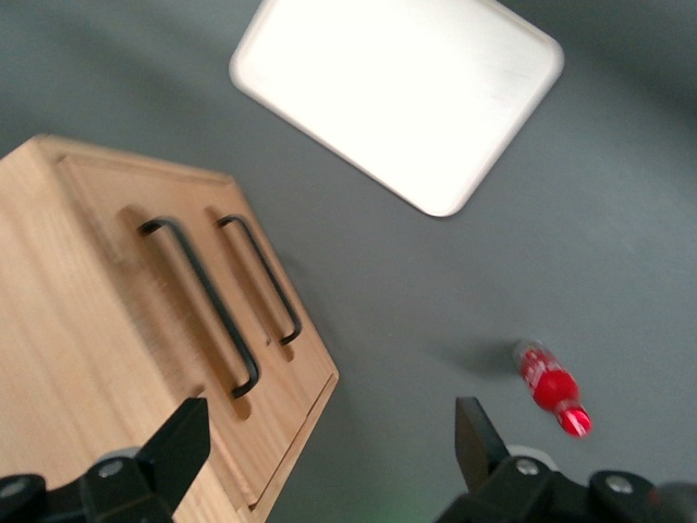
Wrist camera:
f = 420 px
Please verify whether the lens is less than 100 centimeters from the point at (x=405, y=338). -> yes
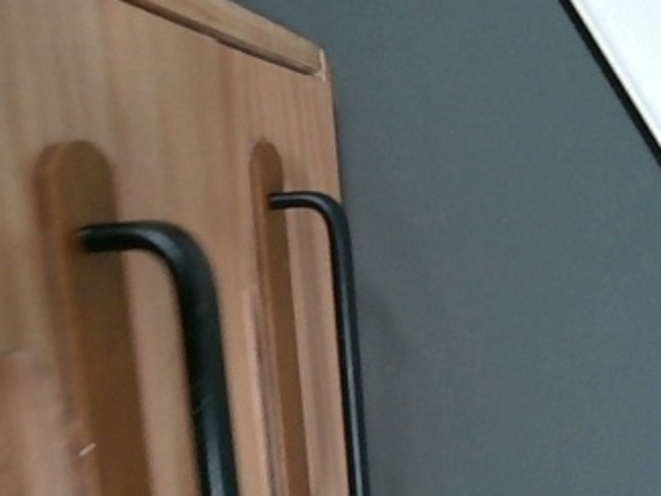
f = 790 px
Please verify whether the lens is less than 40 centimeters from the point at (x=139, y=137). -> yes
